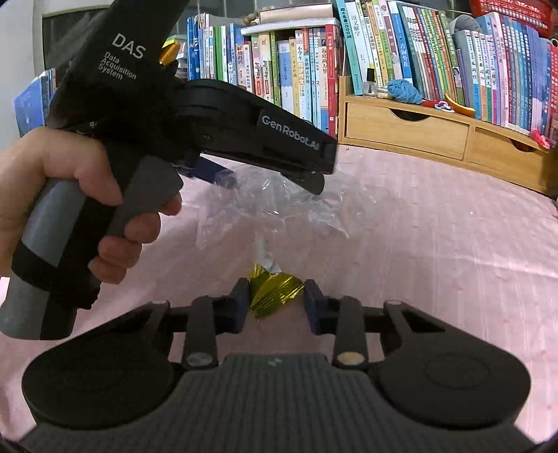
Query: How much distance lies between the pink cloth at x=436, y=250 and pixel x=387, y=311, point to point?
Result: About 14.8 cm.
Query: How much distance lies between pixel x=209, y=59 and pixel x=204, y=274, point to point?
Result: About 50.5 cm.
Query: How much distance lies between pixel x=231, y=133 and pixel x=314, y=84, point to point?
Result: About 43.2 cm.
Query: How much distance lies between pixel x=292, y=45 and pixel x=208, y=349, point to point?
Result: About 54.8 cm.
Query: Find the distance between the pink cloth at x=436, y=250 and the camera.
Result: 19.2 cm.
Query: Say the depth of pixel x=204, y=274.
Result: Around 18.5 cm.
